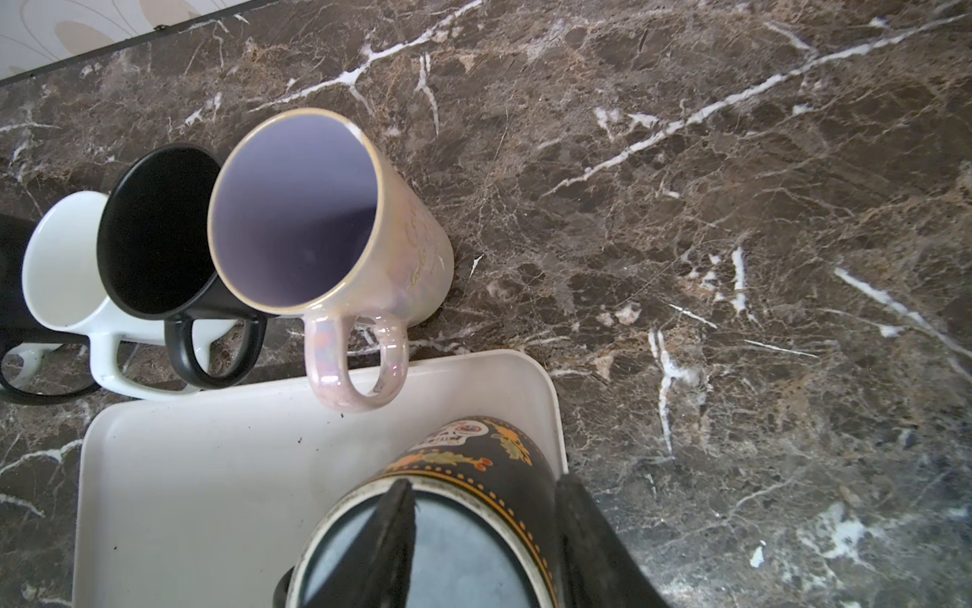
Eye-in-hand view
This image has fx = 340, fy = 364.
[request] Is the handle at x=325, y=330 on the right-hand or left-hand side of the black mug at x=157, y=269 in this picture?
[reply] Right.
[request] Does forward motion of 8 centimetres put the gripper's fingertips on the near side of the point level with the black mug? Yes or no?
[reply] Yes.
